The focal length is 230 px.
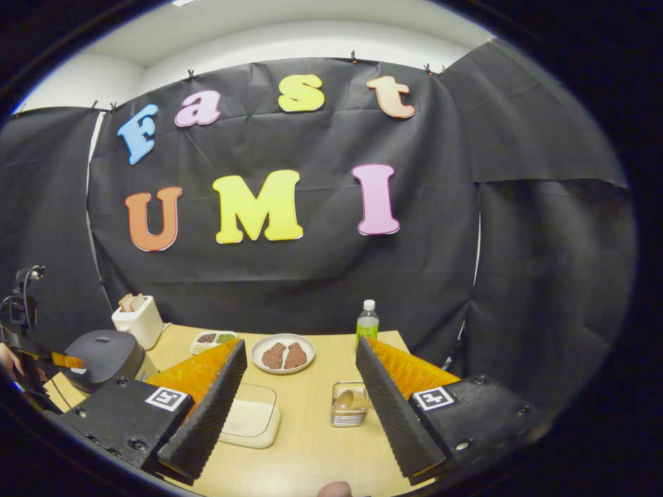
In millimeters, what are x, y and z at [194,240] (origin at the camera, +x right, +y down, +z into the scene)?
(-562, -44, 810)

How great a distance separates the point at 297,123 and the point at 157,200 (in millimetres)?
718

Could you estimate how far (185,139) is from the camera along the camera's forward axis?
2.423 feet

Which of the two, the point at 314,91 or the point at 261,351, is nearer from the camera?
the point at 261,351

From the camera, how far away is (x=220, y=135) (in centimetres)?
77.0

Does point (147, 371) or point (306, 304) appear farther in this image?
point (306, 304)

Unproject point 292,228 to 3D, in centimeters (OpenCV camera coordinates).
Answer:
(-14.9, -9.1, 86.7)

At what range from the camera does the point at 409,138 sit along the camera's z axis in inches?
33.21

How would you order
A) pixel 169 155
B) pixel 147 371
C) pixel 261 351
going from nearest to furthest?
1. pixel 147 371
2. pixel 261 351
3. pixel 169 155

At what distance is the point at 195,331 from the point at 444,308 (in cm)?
106.8

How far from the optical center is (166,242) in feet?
2.560

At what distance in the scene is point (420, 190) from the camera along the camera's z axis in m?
0.872

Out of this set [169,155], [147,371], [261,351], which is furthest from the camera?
[169,155]

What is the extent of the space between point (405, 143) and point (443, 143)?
20.7cm

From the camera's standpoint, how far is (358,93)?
81.5 cm

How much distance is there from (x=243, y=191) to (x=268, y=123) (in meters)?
0.360

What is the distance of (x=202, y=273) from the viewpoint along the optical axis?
0.828 meters

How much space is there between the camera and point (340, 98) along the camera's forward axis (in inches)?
32.16

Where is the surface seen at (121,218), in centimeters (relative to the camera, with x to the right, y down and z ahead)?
(-96.8, -17.2, 70.4)

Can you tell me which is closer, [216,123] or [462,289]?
[216,123]

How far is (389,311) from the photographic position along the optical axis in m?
0.911

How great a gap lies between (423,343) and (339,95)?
4.474ft

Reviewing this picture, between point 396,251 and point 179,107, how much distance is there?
1.259 metres
